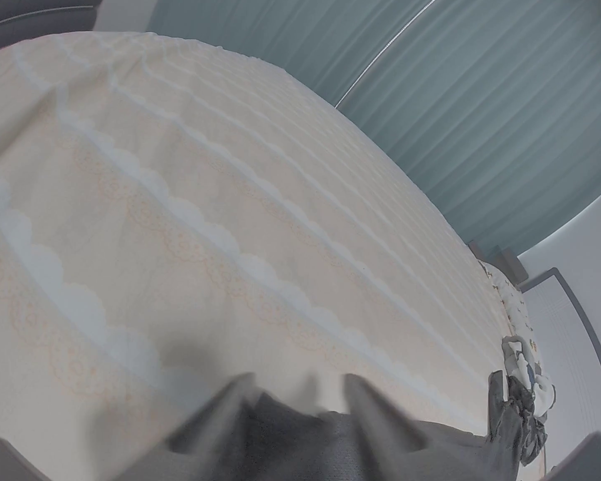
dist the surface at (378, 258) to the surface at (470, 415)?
roughly 24.5 cm
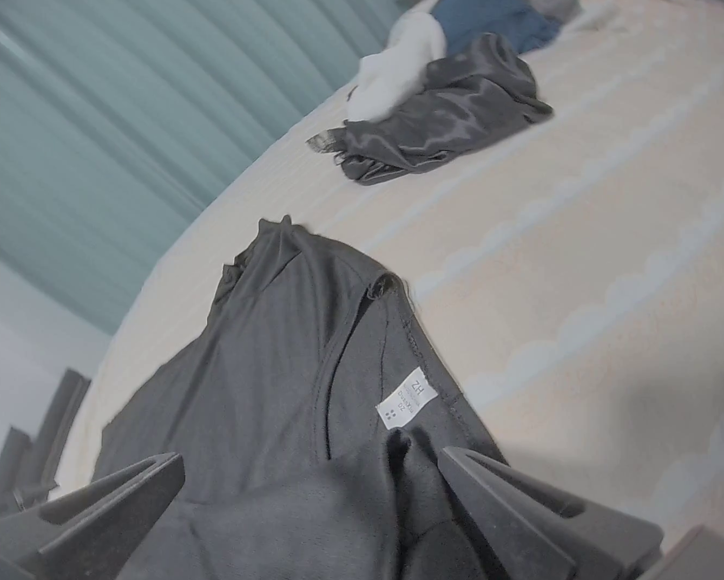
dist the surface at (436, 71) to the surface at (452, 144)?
roughly 7.9 cm
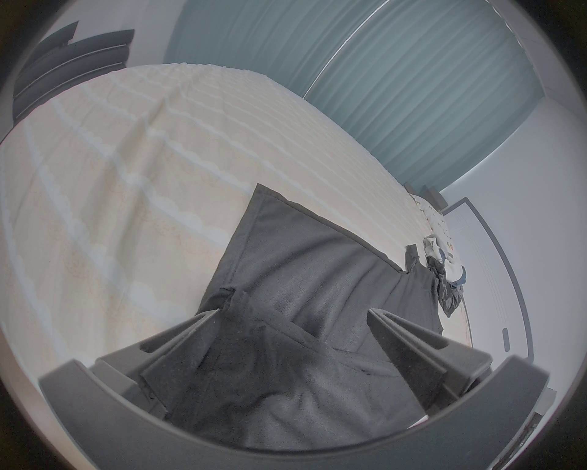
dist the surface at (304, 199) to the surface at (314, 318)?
roughly 17.3 cm
